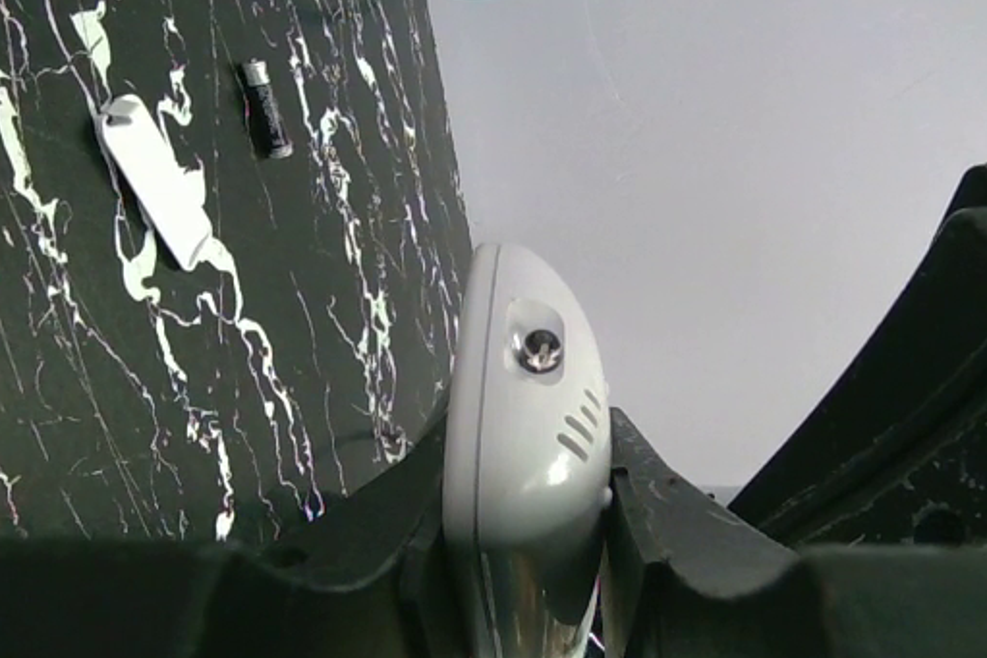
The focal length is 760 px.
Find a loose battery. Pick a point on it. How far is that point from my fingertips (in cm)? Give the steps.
Where the fingertips would meet: at (535, 421), depth: about 14.9 cm
Loose battery: at (267, 109), depth: about 33.2 cm
Forward = object depth - fingertip depth = 33.2 - 14.9 = 18.3 cm
Right of the fingertips: about -12.1 cm
Down from the fingertips: about -11.4 cm
Distance = sqrt(forward^2 + right^2 + down^2) = sqrt(18.3^2 + (-12.1)^2 + (-11.4)^2) = 24.7 cm
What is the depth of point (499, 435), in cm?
8.4
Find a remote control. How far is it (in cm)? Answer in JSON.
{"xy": [524, 356], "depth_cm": 9.1}
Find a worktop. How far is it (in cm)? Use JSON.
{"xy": [43, 394], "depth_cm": 20.7}
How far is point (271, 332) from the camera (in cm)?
33.2
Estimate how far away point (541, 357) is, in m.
0.091
